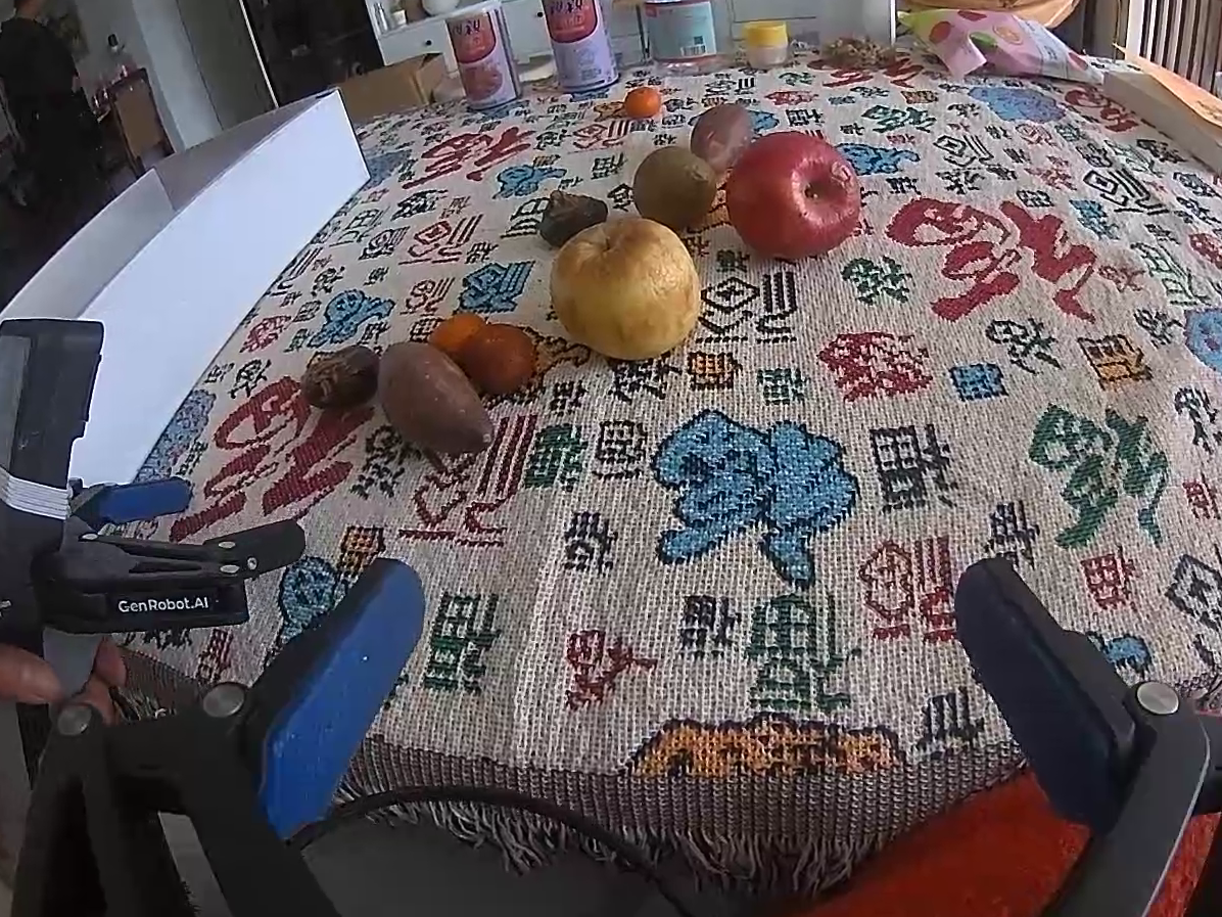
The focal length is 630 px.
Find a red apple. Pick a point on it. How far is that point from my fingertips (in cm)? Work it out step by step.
Where the fingertips would meet: pixel (691, 554), depth ~ 12.9 cm
Red apple: pixel (792, 187), depth ~ 28.8 cm
Forward = object depth - fingertip depth = 28.8 - 12.9 = 15.9 cm
Right of the fingertips ~ 5.0 cm
Down from the fingertips ~ -12.9 cm
Total distance = sqrt(forward**2 + right**2 + down**2) = sqrt(15.9**2 + 5.0**2 + (-12.9)**2) = 21.1 cm
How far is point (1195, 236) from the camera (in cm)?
29.8
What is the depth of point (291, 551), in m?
0.217
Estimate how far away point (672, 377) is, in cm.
27.2
